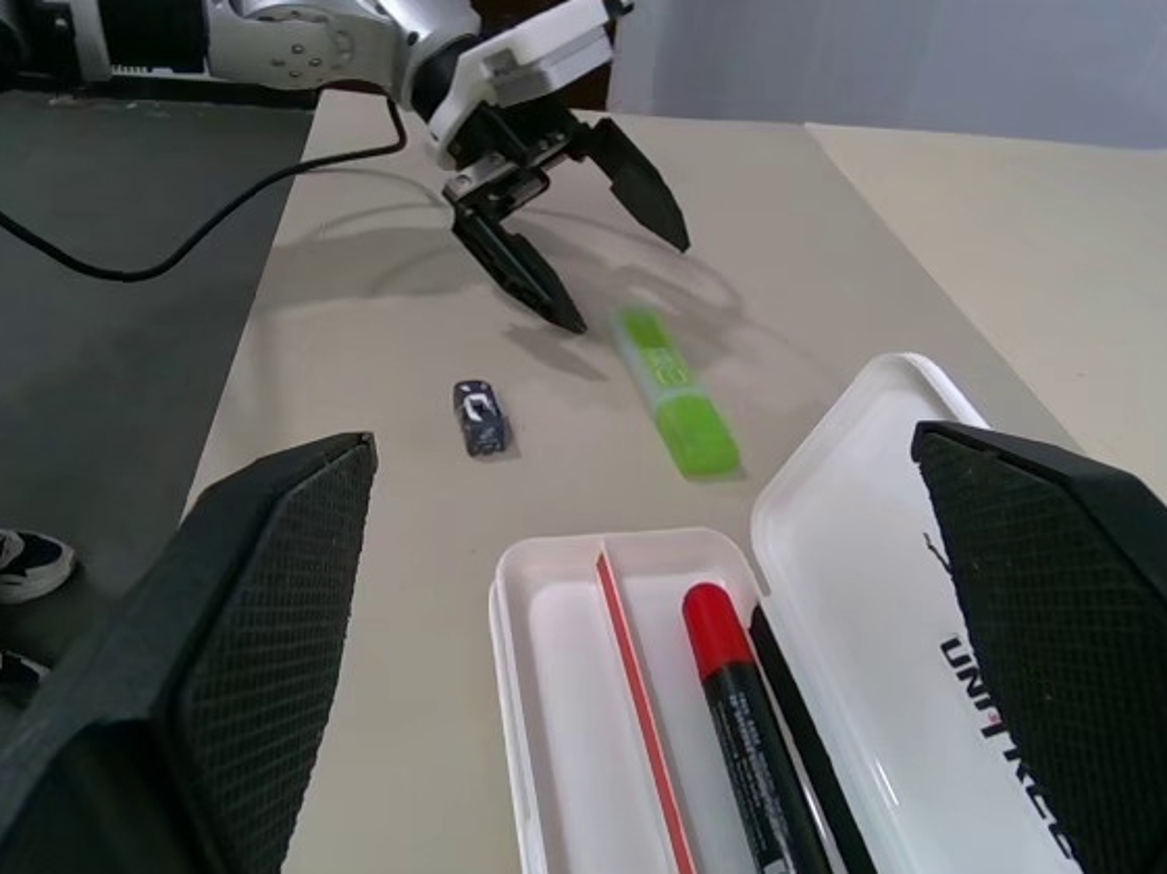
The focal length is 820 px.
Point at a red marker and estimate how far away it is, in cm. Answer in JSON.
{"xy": [781, 831], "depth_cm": 21.7}
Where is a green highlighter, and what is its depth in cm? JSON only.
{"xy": [702, 446], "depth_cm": 34.2}
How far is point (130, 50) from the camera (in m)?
0.326
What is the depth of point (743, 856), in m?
0.223
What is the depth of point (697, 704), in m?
0.258
